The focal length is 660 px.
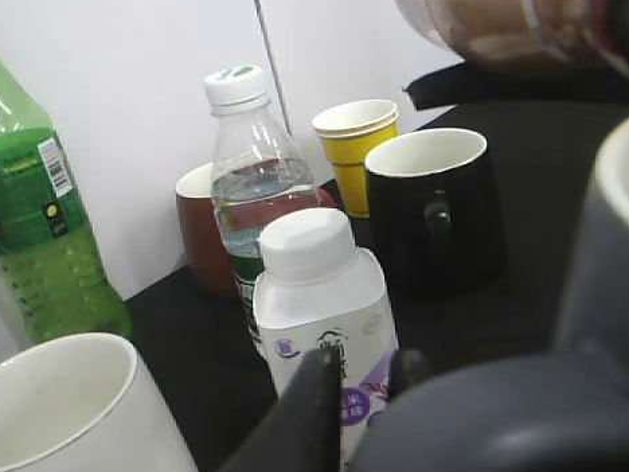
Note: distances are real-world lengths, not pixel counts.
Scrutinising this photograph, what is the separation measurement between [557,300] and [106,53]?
36.6cm

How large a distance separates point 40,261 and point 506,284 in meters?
0.293

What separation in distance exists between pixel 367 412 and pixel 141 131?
0.329 meters

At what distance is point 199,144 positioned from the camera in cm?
57.0

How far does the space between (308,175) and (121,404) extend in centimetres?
17.0

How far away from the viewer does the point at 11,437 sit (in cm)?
31.0

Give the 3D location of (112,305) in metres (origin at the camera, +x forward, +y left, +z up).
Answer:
(0.457, 0.136, -0.047)

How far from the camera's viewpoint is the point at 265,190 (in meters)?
0.366

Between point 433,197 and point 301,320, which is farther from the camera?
point 433,197

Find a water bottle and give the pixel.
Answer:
(247,176)

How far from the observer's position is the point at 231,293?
489 mm

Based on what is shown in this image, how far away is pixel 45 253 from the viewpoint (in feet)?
1.363

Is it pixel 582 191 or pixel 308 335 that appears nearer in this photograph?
pixel 308 335

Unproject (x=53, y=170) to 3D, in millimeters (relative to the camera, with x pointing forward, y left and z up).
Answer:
(410, 157, 40)

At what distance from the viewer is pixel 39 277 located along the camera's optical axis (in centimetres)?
42.1

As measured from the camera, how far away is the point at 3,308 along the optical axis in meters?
0.477

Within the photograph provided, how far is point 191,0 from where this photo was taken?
0.549 metres
